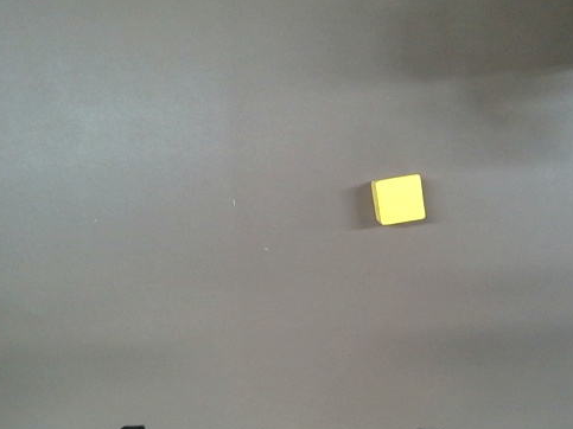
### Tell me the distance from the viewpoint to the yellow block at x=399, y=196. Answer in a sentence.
Seen from the camera, the yellow block at x=399, y=196 lies at a depth of 19.9 inches.

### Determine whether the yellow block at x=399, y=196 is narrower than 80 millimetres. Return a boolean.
true

